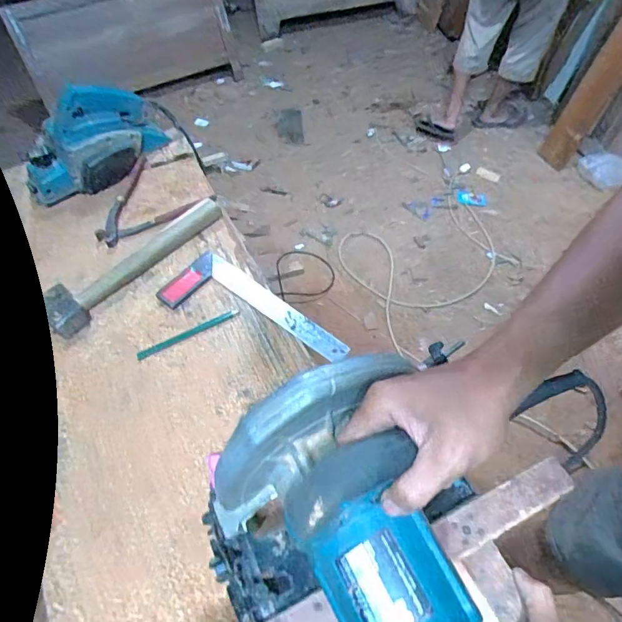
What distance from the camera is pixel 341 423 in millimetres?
389

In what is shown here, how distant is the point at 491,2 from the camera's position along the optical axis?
2.05 meters

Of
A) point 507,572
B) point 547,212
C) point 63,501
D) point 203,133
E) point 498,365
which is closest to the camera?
point 498,365

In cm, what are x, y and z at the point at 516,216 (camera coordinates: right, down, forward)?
(81.8, -37.7, 189.2)

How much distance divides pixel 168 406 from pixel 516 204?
173.7cm

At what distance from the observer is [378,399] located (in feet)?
1.04

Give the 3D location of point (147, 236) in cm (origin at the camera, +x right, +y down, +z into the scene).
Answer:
(-29.5, -13.4, 85.4)

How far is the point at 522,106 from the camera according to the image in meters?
2.34

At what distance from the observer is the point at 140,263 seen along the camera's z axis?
813 millimetres

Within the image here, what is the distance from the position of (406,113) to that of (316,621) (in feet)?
8.47

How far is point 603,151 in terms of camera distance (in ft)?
6.49

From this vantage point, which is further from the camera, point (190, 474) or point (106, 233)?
point (106, 233)

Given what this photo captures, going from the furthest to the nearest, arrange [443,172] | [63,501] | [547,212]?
[443,172]
[547,212]
[63,501]

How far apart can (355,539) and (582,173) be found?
2165 mm

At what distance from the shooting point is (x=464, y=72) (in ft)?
7.48

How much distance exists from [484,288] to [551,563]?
3.487 feet

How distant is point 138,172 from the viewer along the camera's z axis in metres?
0.96

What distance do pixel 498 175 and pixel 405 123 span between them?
66.1 centimetres

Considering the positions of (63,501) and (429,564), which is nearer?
(429,564)

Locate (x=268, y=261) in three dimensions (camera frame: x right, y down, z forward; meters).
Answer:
(-0.165, -0.189, 1.825)

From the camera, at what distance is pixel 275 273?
69.68 inches

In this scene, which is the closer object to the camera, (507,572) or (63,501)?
(507,572)

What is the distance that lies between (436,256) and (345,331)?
0.47m
